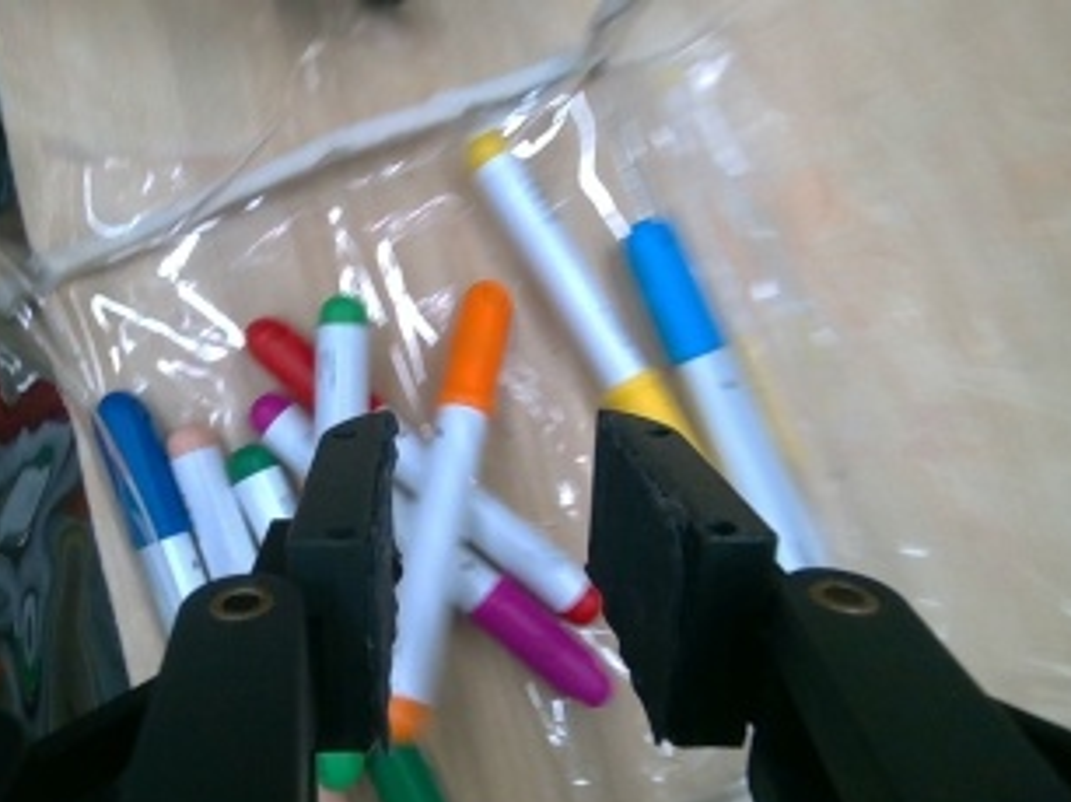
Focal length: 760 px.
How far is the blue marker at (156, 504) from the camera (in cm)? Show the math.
Real span ~ 1.7 cm
Edges: (127, 516), (179, 496)
Span in the image = sqrt((179 - 127)**2 + (516 - 496)**2) = 56 px
Distance from the camera = focal length * real span / span in the image = 760 * 1.7 / 56 = 23.1 cm
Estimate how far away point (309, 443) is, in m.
0.227
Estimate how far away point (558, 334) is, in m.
0.245
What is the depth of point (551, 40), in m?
0.261
